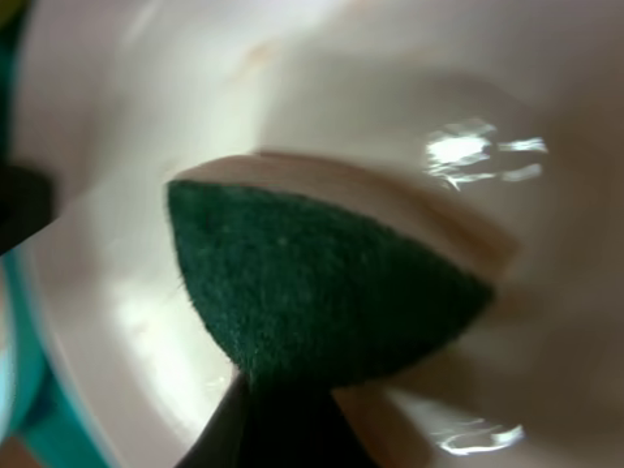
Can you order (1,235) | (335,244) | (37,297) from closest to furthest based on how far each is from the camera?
1. (335,244)
2. (1,235)
3. (37,297)

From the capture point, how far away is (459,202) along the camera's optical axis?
7.8 centimetres

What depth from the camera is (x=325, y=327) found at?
75 mm

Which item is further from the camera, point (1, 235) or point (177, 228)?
point (1, 235)

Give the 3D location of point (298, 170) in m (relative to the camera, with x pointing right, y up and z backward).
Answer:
(-0.003, 0.013, -0.087)

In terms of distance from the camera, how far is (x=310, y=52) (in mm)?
85

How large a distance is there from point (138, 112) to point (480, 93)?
82mm

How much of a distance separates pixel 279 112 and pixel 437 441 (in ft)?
0.256

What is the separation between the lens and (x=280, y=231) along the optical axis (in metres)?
0.074

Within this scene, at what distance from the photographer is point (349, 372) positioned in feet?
0.252

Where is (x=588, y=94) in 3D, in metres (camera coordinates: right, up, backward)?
(0.043, 0.022, -0.069)

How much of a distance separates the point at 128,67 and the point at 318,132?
0.054 m

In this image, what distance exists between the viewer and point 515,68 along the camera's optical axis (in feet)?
0.233

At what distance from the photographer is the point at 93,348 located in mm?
135

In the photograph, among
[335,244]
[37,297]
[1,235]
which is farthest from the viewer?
[37,297]

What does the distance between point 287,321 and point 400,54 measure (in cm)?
5.2

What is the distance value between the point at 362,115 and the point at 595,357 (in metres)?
0.060

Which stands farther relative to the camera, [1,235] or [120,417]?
[120,417]

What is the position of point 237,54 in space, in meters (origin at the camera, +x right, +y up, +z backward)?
(-0.017, 0.040, -0.093)

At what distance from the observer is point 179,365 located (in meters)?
0.126

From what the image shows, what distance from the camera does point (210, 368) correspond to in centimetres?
12.0

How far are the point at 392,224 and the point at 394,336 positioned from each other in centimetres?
1.9
